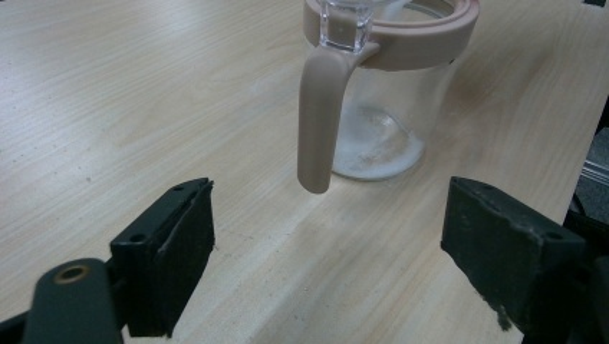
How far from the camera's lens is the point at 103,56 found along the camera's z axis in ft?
0.946

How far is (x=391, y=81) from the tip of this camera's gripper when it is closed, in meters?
0.061

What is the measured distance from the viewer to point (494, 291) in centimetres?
7.2

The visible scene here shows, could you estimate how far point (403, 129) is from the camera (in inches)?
6.53

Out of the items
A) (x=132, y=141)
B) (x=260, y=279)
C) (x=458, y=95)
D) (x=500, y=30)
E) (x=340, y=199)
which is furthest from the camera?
(x=500, y=30)

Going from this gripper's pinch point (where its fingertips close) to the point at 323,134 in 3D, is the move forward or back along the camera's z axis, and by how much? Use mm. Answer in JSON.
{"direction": "forward", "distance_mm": 18}

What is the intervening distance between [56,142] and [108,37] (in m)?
0.160

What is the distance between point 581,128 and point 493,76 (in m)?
0.078

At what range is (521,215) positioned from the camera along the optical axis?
0.068 m

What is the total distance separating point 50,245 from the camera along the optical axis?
0.161 metres

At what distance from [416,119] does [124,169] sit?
0.178 metres

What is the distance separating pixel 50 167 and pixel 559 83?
1.288ft

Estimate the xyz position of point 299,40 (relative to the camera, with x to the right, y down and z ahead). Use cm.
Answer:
(-0.4, -13.3, 31.5)

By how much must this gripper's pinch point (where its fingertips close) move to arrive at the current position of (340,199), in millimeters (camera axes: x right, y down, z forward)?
(12, 10, 72)

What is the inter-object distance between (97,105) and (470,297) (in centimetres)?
27.9

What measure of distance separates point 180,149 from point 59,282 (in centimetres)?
15.7

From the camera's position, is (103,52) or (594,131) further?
(103,52)

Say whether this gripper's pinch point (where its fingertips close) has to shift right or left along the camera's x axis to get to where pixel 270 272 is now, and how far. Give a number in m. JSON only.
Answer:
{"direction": "left", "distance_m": 0.027}

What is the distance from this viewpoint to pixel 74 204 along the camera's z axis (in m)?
0.178

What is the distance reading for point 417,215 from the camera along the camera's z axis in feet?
0.581

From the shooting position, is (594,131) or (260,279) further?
(594,131)

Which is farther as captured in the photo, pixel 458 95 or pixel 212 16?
pixel 212 16

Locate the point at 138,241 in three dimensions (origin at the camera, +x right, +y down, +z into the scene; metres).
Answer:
(-0.035, 0.015, 0.065)

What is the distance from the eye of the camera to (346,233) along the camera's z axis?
169mm

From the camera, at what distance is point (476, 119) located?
232 mm

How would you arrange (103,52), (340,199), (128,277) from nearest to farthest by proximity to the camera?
(128,277)
(340,199)
(103,52)

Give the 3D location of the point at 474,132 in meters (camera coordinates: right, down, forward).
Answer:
(0.123, -0.028, 0.223)
